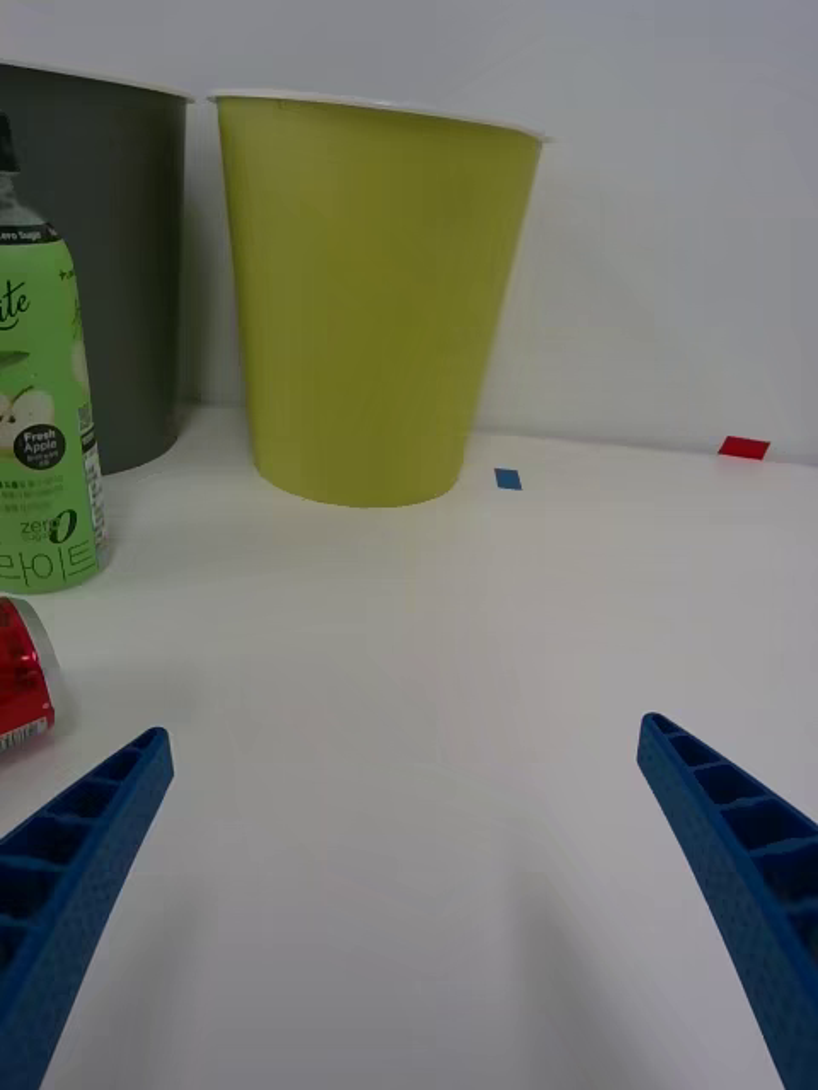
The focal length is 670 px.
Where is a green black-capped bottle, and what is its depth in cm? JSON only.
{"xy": [46, 426], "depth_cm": 29.5}
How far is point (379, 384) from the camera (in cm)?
40.3
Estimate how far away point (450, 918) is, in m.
0.209
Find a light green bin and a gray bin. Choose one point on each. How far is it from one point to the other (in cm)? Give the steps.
Light green bin: at (375, 298), depth ~ 37.5 cm
Gray bin: at (104, 258), depth ~ 38.0 cm
Offset in the image plane ~ 15.8 cm
Depth offset = 38.0 - 37.5 = 0.5 cm
Distance = sqrt(offset in the image plane**2 + depth offset**2) = sqrt(15.8**2 + 0.5**2) = 15.8 cm
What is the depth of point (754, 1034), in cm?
18.9
